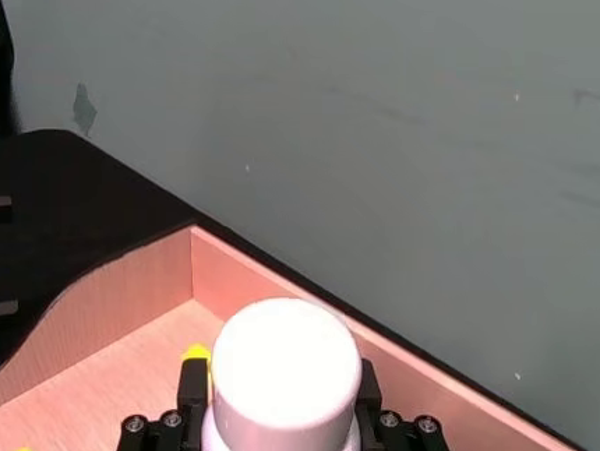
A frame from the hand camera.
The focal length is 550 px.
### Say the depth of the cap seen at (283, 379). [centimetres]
The distance from the camera to the cap seen at (283, 379) is 12 centimetres.

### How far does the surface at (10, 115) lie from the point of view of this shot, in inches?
Along the camera's viewing axis, the surface at (10, 115) is 37 inches out.

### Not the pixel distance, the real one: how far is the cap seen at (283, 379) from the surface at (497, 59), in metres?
distance from the cap seen at (283, 379) to the surface at (497, 59) is roughly 0.28 metres

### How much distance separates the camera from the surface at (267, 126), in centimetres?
From where the picture was taken, the surface at (267, 126) is about 50 centimetres away.

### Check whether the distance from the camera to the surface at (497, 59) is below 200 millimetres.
No.

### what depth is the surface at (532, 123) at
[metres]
Relative to the camera, the surface at (532, 123) sits at a depth of 0.34 metres.

